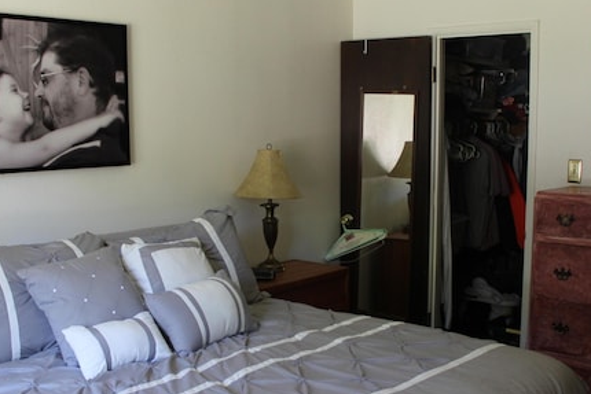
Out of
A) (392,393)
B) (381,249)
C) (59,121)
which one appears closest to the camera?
(392,393)

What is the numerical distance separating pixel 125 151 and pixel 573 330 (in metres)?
2.22

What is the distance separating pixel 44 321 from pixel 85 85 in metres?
1.16

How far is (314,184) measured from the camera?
469 cm

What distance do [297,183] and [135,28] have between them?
1382 millimetres

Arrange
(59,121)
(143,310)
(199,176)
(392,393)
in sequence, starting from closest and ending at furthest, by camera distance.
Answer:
(392,393) → (143,310) → (59,121) → (199,176)

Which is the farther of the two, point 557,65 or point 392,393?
point 557,65

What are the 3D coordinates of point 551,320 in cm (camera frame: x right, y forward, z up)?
(120, 357, -58)

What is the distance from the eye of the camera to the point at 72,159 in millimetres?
3410

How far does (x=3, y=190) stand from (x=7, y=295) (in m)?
0.65

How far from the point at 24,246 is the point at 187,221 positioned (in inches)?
40.9

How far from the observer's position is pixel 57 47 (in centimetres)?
333

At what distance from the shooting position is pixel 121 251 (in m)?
3.06

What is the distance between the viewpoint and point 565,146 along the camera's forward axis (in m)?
4.04

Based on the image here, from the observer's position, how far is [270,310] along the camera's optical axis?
330 cm

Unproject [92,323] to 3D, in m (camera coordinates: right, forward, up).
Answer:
(-0.69, 2.65, -0.43)

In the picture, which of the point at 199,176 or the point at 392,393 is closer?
the point at 392,393

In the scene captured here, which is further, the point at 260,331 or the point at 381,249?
the point at 381,249

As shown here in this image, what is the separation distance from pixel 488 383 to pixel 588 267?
4.33 feet

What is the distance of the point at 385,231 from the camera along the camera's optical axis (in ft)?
15.0

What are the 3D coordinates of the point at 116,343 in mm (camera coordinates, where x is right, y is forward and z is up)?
(-593, 2569, -487)

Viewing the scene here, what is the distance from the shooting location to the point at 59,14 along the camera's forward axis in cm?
336

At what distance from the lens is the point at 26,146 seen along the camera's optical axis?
324 centimetres
